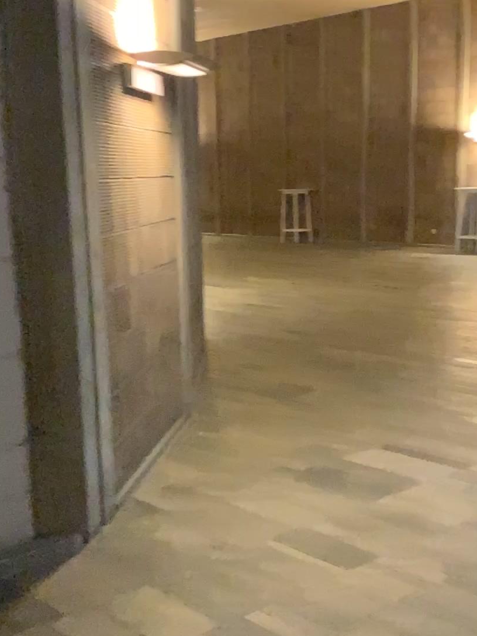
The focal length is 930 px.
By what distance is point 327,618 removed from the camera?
329 centimetres

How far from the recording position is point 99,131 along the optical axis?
4323 millimetres

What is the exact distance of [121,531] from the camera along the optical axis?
416cm

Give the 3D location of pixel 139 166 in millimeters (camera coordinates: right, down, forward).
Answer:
(-507, -767, 4777)

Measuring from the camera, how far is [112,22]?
4.68 m

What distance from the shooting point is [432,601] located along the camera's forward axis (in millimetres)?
3398

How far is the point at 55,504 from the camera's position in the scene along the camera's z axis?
4027 millimetres

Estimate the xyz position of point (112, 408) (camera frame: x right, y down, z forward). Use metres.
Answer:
(-0.61, 0.44, 4.47)

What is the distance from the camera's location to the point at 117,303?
4.54 meters

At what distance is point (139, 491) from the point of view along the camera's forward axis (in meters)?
4.63

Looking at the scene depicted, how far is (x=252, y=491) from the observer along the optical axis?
460 cm
